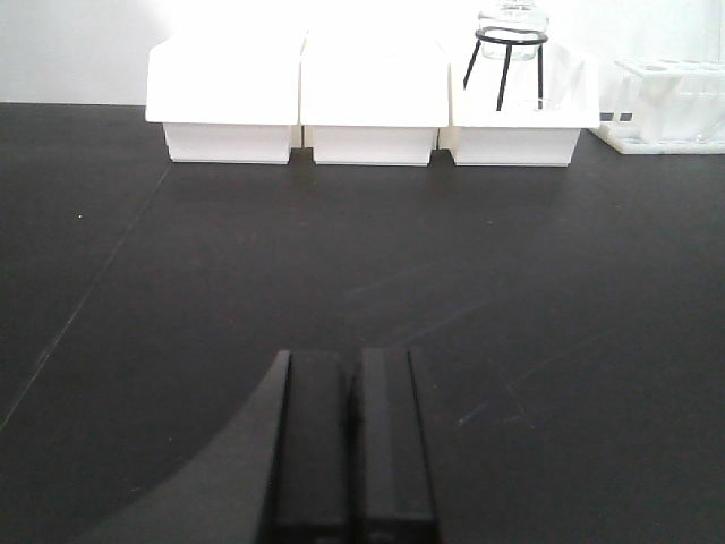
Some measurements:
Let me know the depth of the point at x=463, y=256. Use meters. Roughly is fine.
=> About 0.46 meters
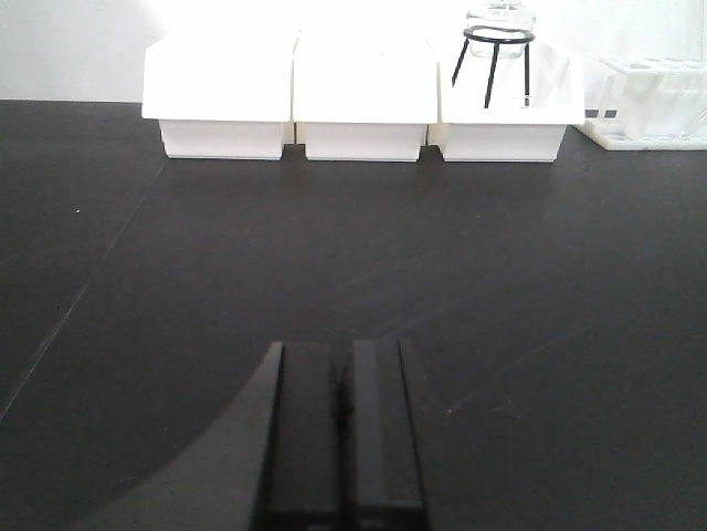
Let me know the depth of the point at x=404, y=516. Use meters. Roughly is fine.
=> About 0.07 meters
